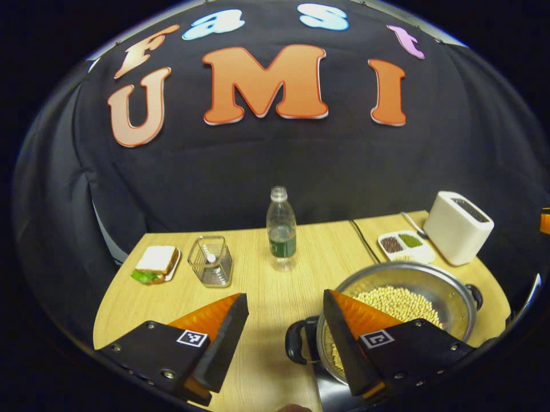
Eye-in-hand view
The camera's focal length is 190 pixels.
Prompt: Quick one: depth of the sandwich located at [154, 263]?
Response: 355 mm

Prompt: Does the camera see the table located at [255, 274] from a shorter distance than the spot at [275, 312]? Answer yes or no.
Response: no

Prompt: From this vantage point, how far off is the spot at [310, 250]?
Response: 438 mm

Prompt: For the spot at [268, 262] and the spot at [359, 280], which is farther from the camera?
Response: the spot at [268, 262]

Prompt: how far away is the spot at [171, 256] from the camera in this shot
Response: 390 mm

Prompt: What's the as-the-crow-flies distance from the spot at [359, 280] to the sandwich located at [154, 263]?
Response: 438 mm

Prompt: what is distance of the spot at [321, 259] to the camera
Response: 409 mm

